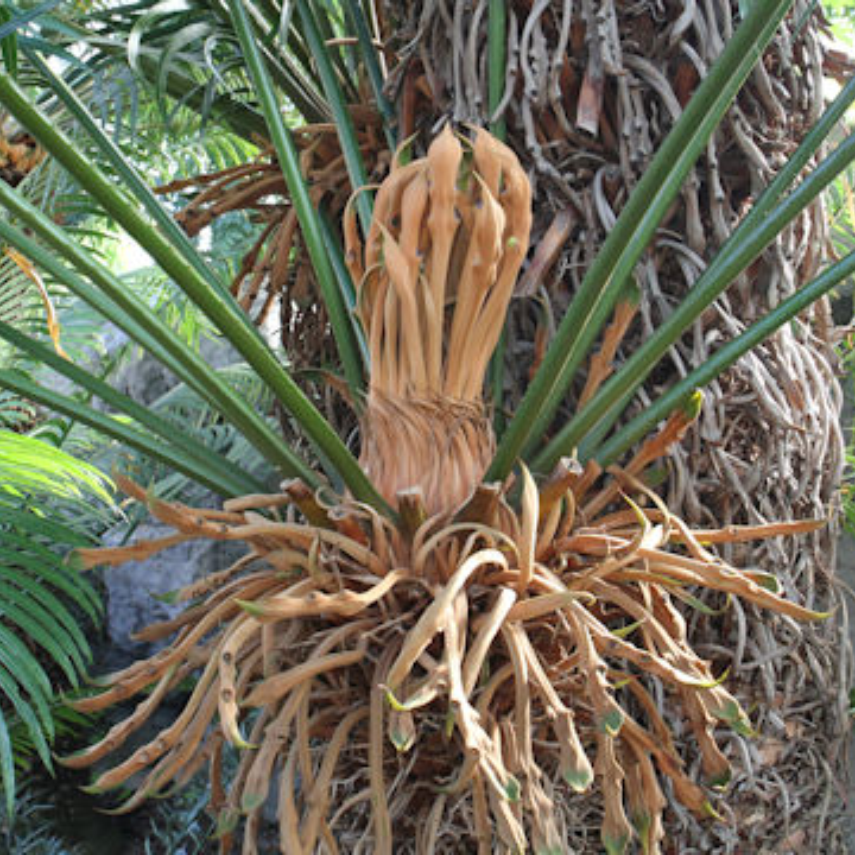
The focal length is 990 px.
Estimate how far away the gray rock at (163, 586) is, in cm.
225.8
